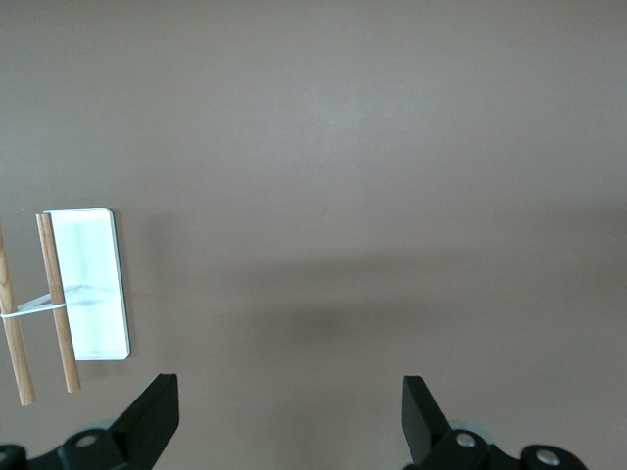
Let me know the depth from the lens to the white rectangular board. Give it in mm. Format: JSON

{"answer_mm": 571}

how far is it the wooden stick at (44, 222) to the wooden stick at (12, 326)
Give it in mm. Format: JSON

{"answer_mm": 133}

